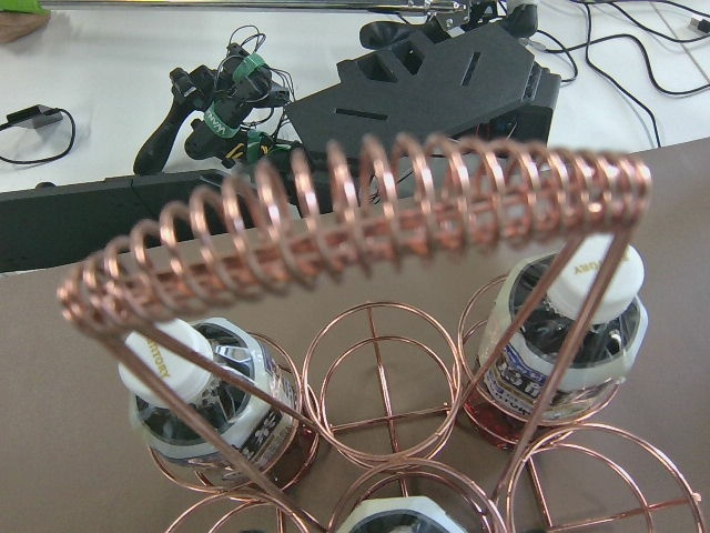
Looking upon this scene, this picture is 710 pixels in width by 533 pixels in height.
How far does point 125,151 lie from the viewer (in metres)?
0.676

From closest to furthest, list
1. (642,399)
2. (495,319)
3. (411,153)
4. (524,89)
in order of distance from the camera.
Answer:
(411,153) < (495,319) < (642,399) < (524,89)

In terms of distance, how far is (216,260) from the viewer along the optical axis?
78mm

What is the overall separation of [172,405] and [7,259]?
52.1 cm

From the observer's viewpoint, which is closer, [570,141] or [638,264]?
[638,264]

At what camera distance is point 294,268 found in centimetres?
7.8

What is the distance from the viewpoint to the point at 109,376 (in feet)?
1.372

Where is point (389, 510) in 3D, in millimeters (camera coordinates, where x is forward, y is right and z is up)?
(194, 13, -90)

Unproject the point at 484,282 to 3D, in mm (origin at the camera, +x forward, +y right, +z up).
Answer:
(423, 105, -11)

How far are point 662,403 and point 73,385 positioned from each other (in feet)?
1.476

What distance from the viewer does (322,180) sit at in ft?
1.540

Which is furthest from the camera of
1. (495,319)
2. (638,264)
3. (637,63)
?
(637,63)

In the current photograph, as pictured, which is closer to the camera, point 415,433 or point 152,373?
point 152,373

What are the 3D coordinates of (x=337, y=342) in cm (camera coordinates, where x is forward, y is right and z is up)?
(41.2, -1.4, -5.8)

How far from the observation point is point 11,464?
39.1 centimetres

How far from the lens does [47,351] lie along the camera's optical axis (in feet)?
1.427

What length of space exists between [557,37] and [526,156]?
738 mm

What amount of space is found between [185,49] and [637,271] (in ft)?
2.472

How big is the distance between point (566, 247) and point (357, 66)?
1.558ft

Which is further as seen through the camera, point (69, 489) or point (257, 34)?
point (257, 34)

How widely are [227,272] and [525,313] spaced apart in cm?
10.6

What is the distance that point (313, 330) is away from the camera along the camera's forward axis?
0.420 metres

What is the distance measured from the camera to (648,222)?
43.4 cm
